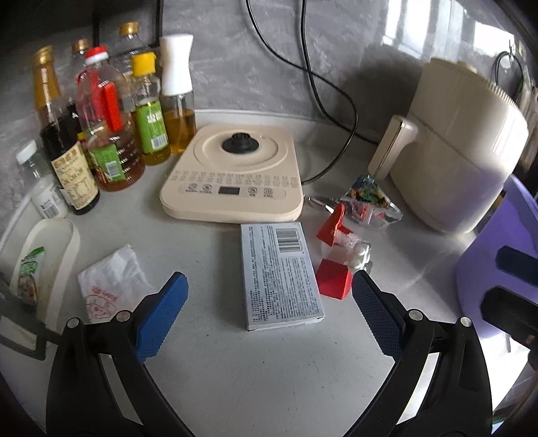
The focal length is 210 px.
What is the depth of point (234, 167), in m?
0.266
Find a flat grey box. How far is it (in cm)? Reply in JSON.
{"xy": [281, 274], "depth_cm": 17.5}
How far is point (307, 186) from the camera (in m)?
0.296
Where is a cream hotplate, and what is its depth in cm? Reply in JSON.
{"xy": [235, 175], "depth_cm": 25.6}
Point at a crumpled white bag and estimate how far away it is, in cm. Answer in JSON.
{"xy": [109, 282], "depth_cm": 15.3}
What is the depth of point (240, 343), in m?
0.149
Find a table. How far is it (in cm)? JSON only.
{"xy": [262, 376], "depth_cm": 13.0}
